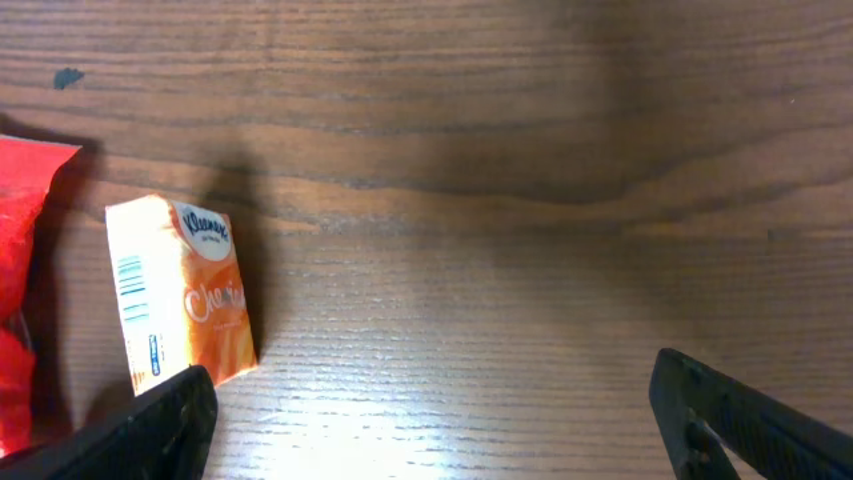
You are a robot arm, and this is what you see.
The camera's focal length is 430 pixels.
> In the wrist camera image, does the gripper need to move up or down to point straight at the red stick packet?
up
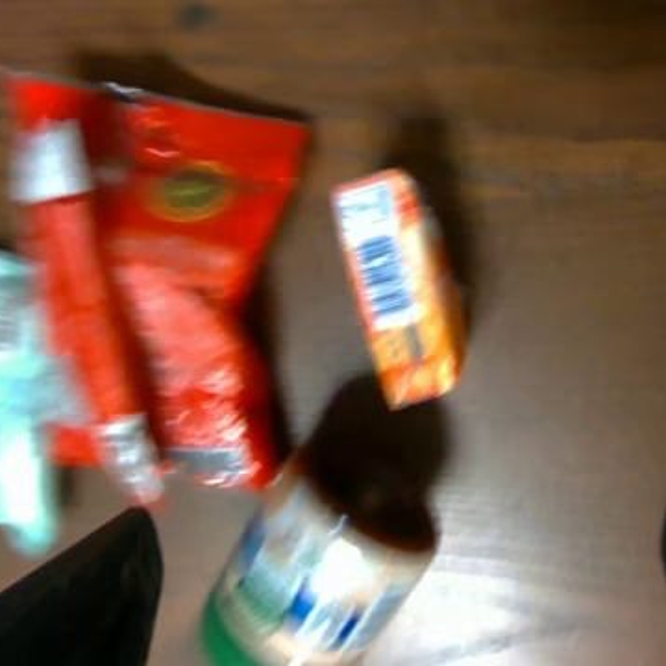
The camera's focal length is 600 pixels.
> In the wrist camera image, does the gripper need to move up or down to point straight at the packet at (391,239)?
up
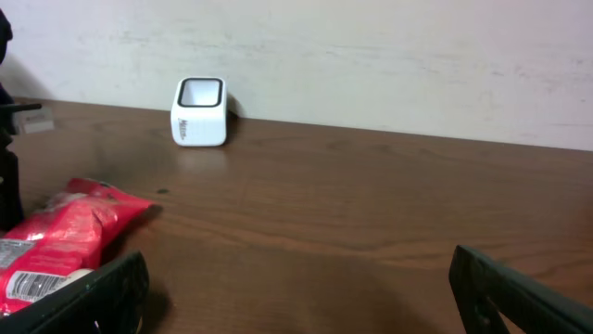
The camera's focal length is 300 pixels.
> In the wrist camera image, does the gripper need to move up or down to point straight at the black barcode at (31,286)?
down
